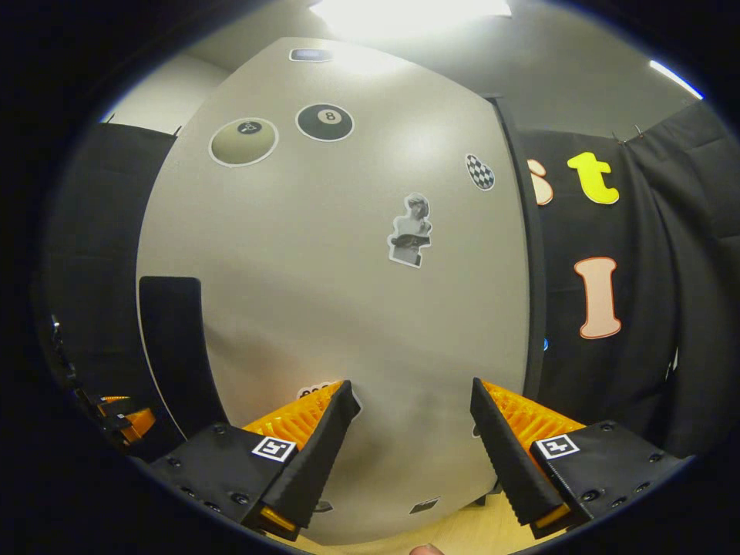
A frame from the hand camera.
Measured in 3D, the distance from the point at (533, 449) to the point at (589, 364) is 81.1 centimeters.
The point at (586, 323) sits 52.8 centimeters from the camera.
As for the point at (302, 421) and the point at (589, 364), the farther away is the point at (589, 364).
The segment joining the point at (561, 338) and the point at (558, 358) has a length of 7.8 centimeters.
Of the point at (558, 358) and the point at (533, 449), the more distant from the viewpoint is the point at (558, 358).
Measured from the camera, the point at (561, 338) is 56.0 centimeters away.
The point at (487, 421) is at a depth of 9.6 centimeters.
